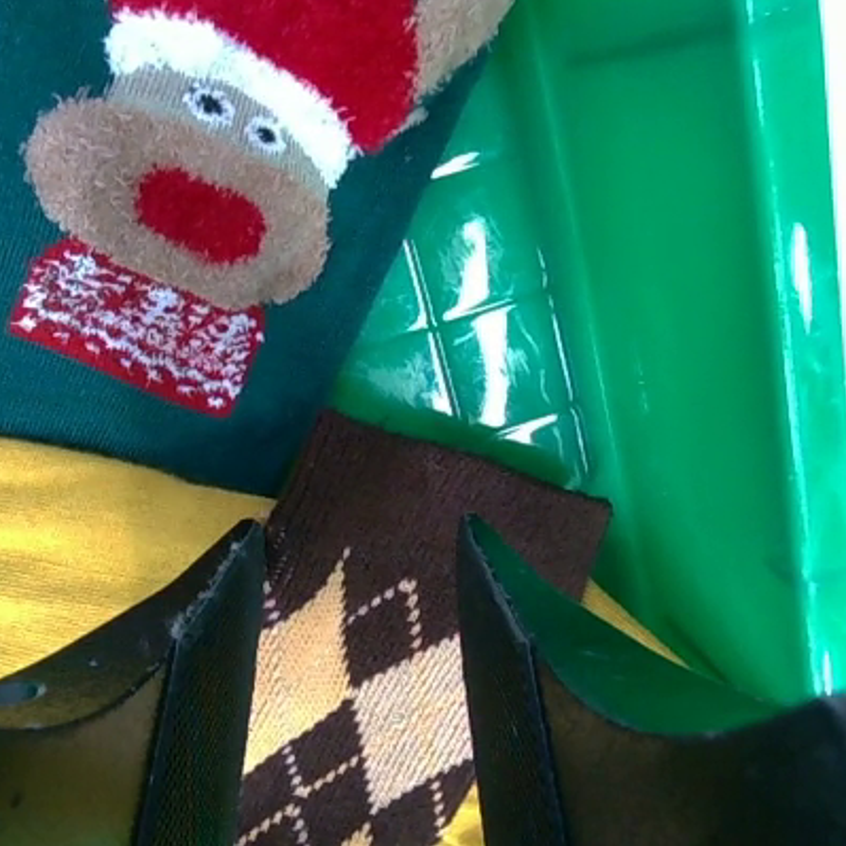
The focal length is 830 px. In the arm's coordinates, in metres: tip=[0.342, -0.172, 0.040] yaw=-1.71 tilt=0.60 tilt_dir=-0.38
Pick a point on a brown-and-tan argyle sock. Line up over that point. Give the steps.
Brown-and-tan argyle sock: at (357, 781)
Where the gripper would land: (344, 510)
Offset right in the picture ≈ 0.002 m
Offset up in the picture ≈ -0.067 m
Picture right, in the arm's axes = (cos(yaw), sin(yaw)) = (cos(-1.71), sin(-1.71)) = (-0.139, -0.990)
Picture up, in the arm's axes = (-sin(yaw), cos(yaw)) = (0.990, -0.139)
Move = offset right · picture right + offset up · picture up = 0.002 · (-0.139, -0.990) + (-0.067) · (0.990, -0.139) = (-0.067, 0.007) m
New position = tip + move = (0.342, -0.172) + (-0.067, 0.007) = (0.275, -0.165) m
Length of the move = √((-0.067)² + 0.007²) = 0.067 m
Lined up before the move (within 0.02 m)? 0.067 ≥ 0.02, so no
